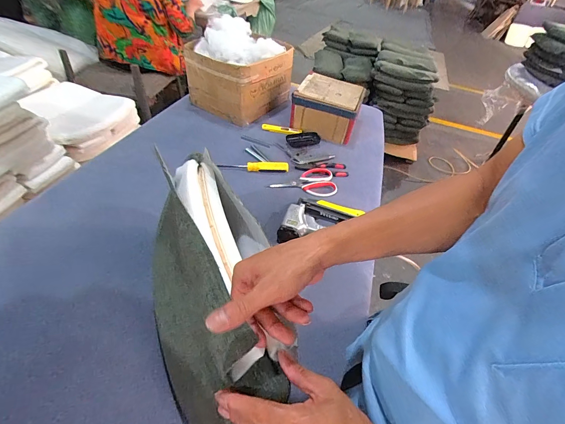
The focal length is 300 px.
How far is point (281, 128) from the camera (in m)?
0.992
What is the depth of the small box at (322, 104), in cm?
103.3
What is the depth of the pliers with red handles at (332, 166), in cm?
87.8
